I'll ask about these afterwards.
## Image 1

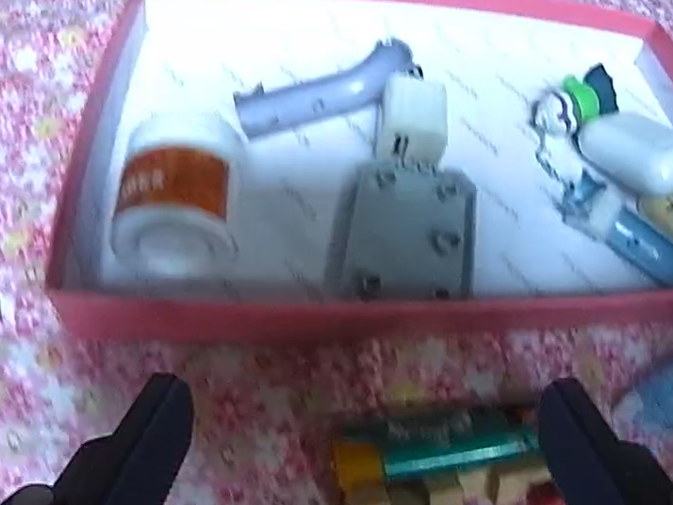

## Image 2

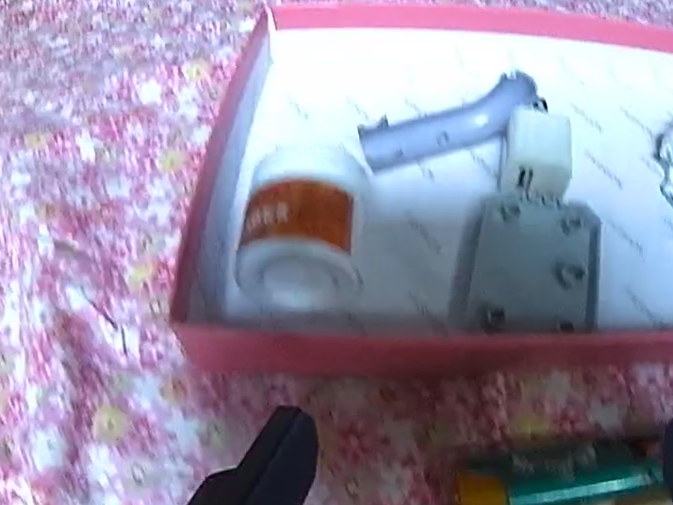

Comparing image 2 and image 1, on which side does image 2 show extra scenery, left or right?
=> left
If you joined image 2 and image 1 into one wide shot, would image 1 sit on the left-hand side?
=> no
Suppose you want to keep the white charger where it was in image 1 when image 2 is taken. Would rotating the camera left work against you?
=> yes
